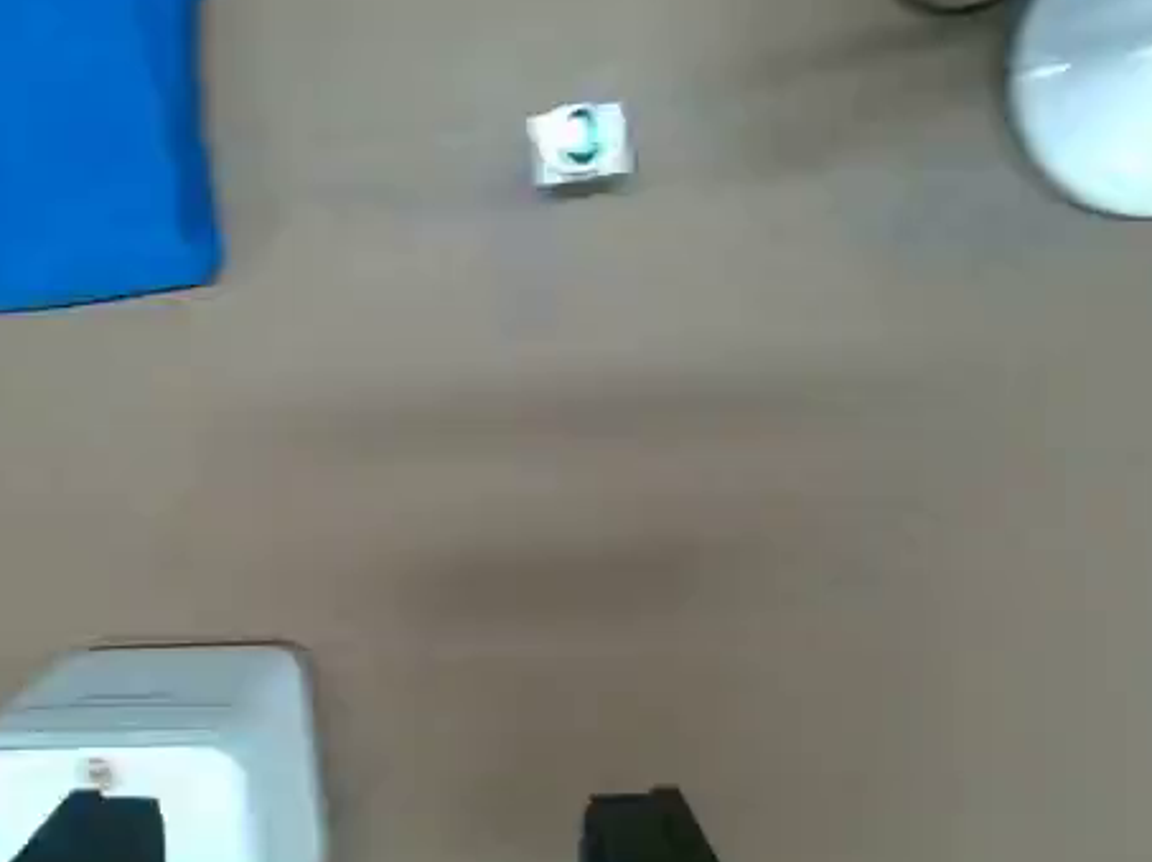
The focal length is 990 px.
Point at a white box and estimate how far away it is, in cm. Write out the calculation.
Pixel: (578, 138)
Edges: (576, 106), (584, 184)
Span in pixels = sqrt((584 - 576)^2 + (184 - 106)^2) = 78 px
Real span ≈ 3.3 cm
Depth = focal length * real span / span in pixels = 990 * 3.3 / 78 = 41.9 cm
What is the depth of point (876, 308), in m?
0.480
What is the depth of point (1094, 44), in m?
0.433
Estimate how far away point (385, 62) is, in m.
0.472
